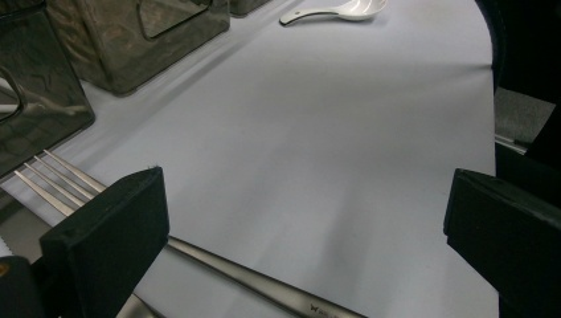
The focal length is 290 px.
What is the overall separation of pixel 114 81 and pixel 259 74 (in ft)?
0.376

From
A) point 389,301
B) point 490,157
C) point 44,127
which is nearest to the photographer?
point 389,301

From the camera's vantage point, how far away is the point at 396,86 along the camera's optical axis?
0.866ft

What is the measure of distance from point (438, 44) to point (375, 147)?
0.204 meters

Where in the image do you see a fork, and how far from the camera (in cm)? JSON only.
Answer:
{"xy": [50, 182], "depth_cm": 16.5}

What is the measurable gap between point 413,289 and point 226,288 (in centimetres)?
9.4

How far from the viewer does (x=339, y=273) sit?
0.148 meters

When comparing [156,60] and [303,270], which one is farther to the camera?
[156,60]

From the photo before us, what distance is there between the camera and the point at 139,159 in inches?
7.19

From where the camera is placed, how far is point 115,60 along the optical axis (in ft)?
0.654

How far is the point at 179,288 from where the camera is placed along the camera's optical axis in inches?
5.34

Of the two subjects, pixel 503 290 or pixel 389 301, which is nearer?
pixel 503 290

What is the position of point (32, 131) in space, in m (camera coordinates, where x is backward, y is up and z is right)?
(-0.166, 0.016, -0.145)

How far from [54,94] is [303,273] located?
0.176m

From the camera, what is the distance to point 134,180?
0.259ft

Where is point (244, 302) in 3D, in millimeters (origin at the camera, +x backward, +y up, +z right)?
(-134, -67, -17)

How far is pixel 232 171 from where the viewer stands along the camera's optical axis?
0.602 ft

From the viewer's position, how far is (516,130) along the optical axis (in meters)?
1.112

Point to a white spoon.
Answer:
[335,11]
